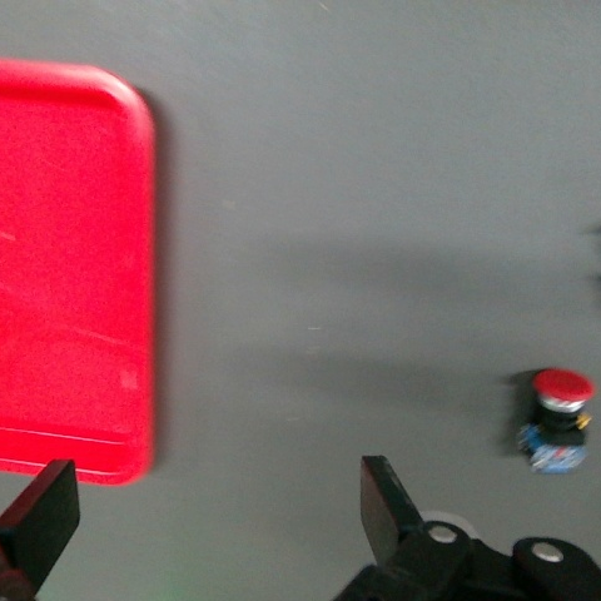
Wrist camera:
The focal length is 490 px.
How much does the wrist need to advance for the fingertips to be even with the red tray @ column 1, row 174?
roughly 8.4in

Side offset from my fingertips to the red tray @ column 1, row 174?
left by 7.0in

wrist camera vertical offset from the tool axis to the red tray @ column 1, row 174
up by 5.6in

